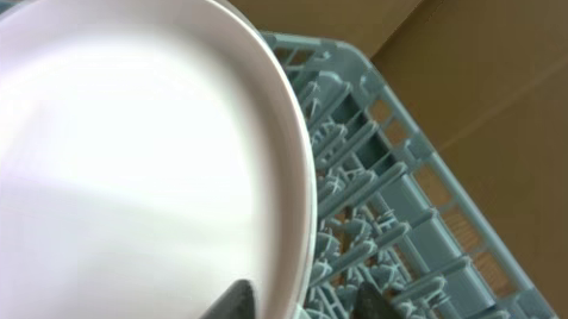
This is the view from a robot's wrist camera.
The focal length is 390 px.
the grey dish rack at (403, 186) lateral displacement relative to the gripper	4.2 inches to the right
forward distance from the gripper tips along the gripper's pointing direction to the grey dish rack at (403, 186)	11.7 inches
the round white plate at (104, 186) separation from fingertips	3.9 inches
